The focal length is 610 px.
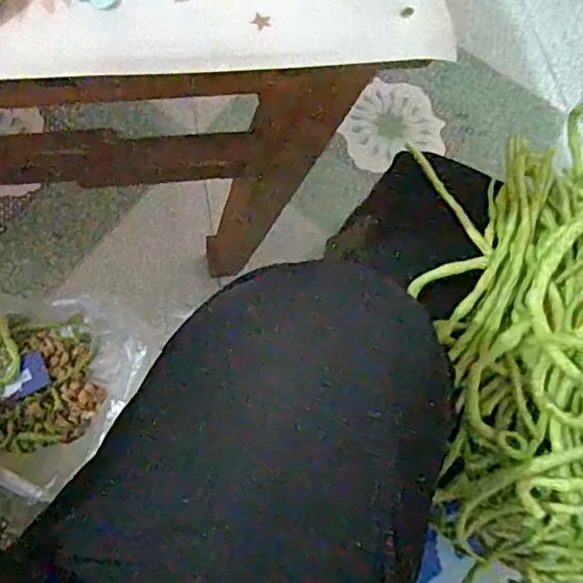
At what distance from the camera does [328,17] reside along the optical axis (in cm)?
33.4

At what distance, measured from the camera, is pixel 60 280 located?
2.473ft

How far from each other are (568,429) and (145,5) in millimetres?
473

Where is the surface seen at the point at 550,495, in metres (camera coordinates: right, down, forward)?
(0.199, 0.159, 0.589)

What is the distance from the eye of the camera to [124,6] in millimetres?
300

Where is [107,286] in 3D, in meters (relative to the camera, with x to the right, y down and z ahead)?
(-0.241, -0.007, 0.764)

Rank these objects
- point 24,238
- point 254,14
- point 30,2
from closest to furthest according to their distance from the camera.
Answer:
point 30,2 → point 254,14 → point 24,238

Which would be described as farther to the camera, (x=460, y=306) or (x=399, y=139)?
(x=399, y=139)

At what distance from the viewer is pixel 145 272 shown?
79.4cm

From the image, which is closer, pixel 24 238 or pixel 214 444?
pixel 214 444

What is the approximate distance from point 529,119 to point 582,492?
0.654 meters

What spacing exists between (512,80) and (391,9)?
31.50 inches

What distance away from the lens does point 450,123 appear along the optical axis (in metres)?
1.008

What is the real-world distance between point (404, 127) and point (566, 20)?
1.360 feet

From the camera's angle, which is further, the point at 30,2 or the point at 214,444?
the point at 214,444

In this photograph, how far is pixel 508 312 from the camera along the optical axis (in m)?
0.605

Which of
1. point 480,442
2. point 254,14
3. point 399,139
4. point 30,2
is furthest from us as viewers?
point 399,139

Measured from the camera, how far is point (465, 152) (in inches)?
39.16

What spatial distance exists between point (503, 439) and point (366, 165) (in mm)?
476

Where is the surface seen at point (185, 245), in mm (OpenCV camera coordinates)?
(-150, -66, 826)

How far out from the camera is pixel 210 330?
437 mm

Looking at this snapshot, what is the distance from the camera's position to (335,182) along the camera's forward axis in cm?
91.9

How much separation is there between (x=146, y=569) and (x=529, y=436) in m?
0.338
